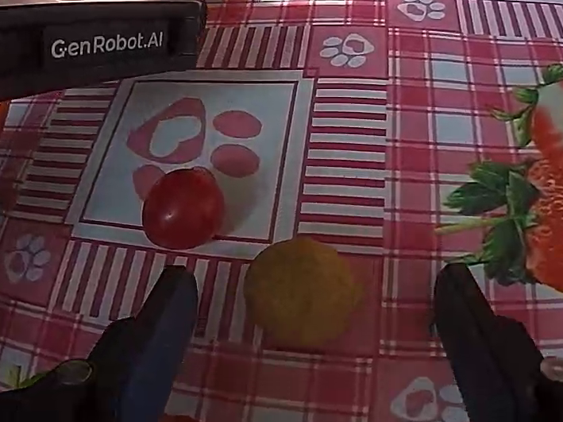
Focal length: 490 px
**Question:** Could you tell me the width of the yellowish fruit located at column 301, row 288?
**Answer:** 2.7 cm

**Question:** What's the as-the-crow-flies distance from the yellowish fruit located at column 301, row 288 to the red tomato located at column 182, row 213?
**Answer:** 3.9 cm

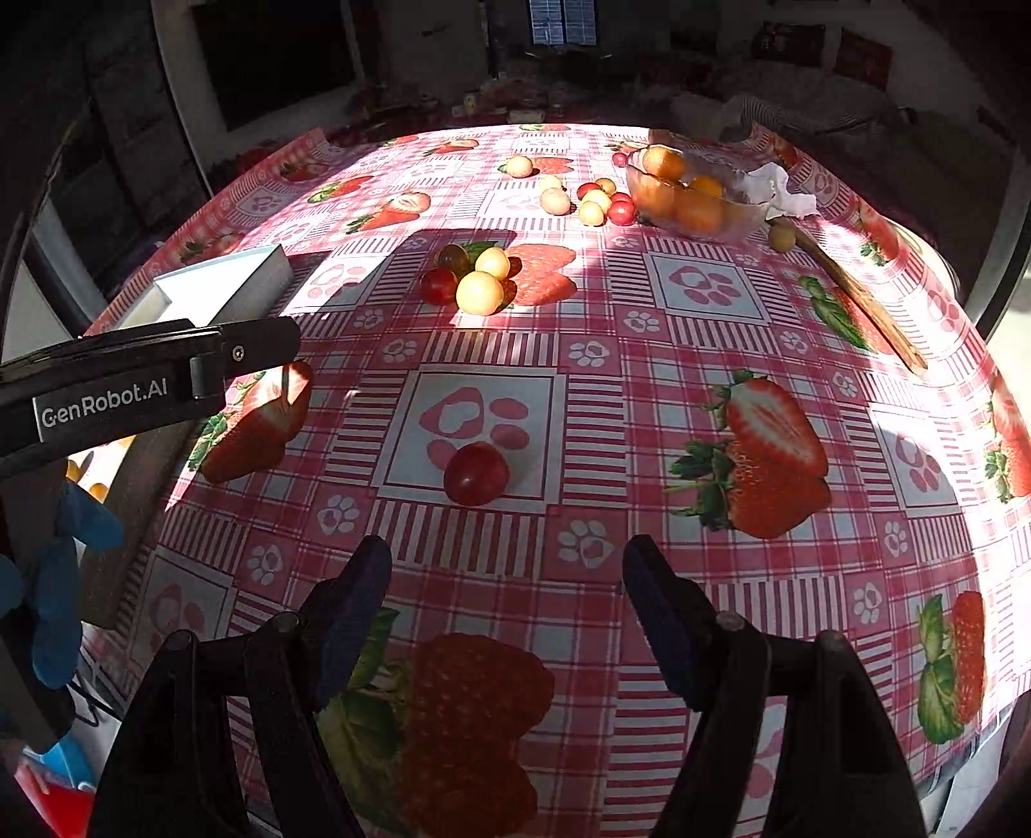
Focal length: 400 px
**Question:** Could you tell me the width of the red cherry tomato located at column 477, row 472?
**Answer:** 2.4 cm

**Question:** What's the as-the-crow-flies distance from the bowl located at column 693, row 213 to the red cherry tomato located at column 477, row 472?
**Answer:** 23.3 cm

